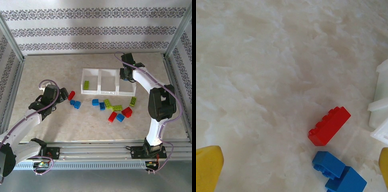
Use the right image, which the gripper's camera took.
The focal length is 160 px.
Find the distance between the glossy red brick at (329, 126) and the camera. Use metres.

0.219 metres

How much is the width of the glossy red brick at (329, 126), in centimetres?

2.9 centimetres

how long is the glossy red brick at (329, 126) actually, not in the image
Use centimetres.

6.9 centimetres

